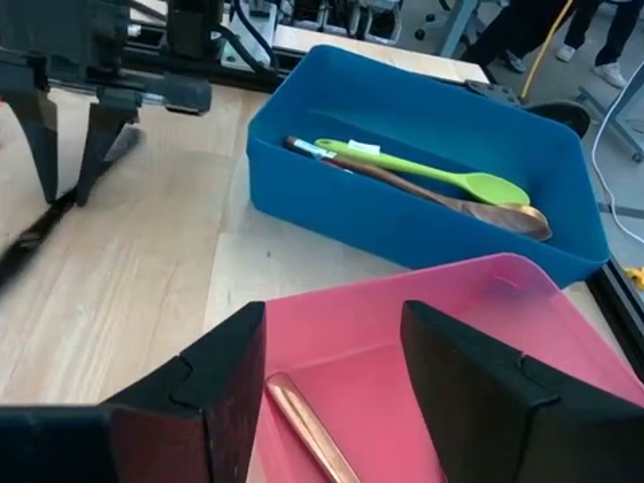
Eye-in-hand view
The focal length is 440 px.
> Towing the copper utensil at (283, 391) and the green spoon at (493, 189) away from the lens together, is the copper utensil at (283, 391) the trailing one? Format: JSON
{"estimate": "yes"}
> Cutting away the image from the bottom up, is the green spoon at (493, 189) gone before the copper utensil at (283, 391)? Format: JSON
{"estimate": "no"}
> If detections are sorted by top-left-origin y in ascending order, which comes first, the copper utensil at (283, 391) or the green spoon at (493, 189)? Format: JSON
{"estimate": "the green spoon"}
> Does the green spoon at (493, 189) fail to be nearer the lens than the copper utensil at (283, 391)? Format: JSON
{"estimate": "yes"}
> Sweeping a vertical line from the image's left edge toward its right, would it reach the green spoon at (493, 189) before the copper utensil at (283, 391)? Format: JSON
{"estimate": "no"}
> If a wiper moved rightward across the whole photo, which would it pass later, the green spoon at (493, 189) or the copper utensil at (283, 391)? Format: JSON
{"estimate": "the green spoon"}
